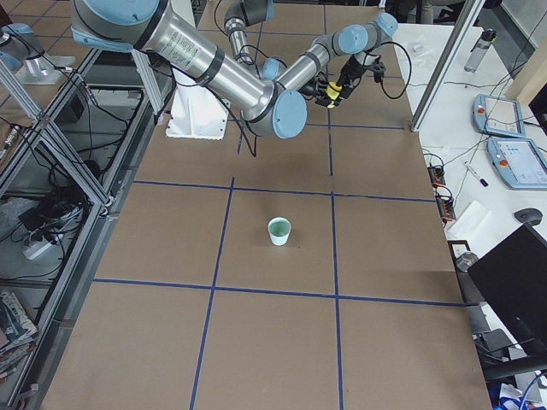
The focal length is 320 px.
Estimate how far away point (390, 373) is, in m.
0.88
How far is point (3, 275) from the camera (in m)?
1.79
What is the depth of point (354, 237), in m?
1.13
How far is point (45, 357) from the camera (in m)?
1.68
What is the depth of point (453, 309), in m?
0.98
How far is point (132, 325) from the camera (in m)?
0.96
